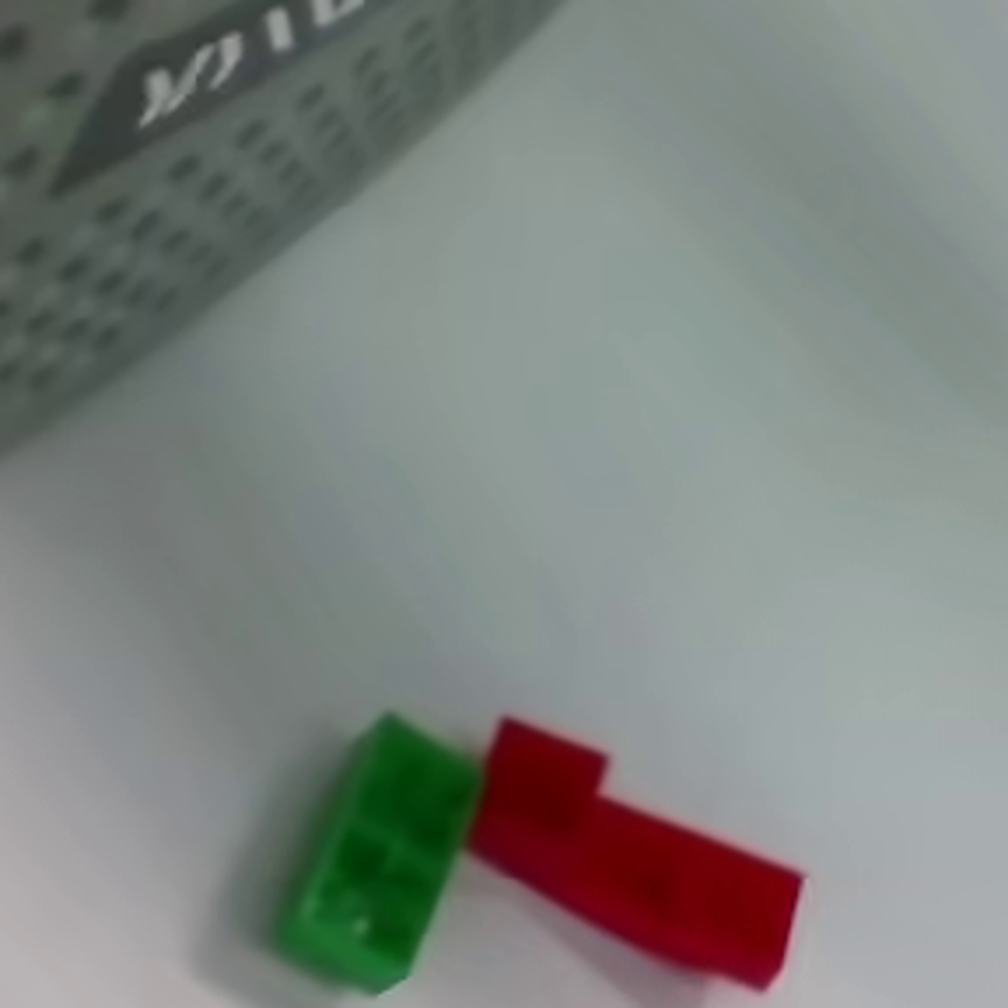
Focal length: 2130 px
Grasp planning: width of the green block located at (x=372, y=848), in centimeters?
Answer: I'd say 1.8 cm.
